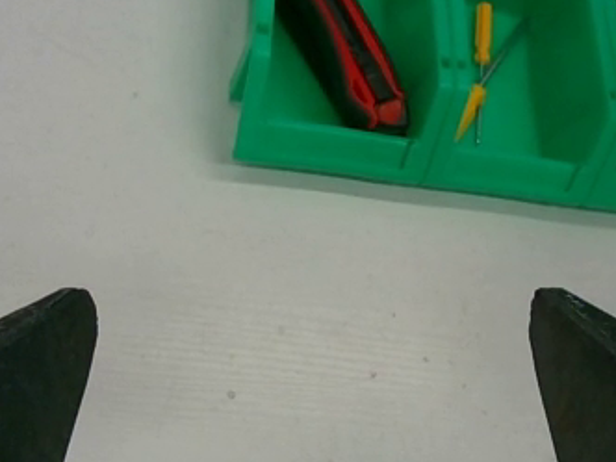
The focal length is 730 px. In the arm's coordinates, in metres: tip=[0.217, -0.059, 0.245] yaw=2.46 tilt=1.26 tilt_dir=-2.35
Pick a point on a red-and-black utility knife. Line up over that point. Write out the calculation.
Red-and-black utility knife: pixel (320, 10)
Spot straight below the gripper: (176, 422)
Error right in the picture ≈ 0.062 m
Error up in the picture ≈ 0.240 m
Picture right, in the arm's axes = (cos(yaw), sin(yaw)) = (cos(2.46), sin(2.46)) = (-0.777, 0.630)
Picture up, in the arm's axes = (-sin(yaw), cos(yaw)) = (-0.630, -0.777)
Move = error right · picture right + error up · picture up = 0.062 · (-0.777, 0.630) + 0.240 · (-0.630, -0.777) = (-0.199, -0.147) m
Goal = tip + move = (0.217, -0.059) + (-0.199, -0.147) = (0.018, -0.206) m
Length of the move = √((-0.199)² + (-0.147)²) = 0.247 m
Lined up already (within 0.02 m)? 0.247 ≥ 0.02, so no
